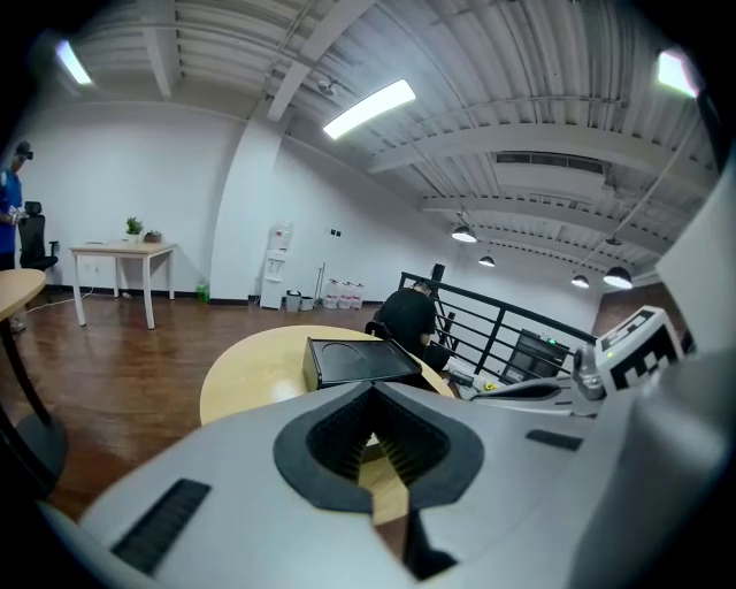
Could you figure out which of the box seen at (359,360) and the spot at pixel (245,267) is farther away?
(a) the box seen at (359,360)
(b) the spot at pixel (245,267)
b
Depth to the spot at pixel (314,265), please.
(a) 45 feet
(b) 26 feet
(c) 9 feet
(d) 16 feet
c
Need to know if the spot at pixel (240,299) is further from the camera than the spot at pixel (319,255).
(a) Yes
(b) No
b
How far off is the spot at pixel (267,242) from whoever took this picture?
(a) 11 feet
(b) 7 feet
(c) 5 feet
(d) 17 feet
b
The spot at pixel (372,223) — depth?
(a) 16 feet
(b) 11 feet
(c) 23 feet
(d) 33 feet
b
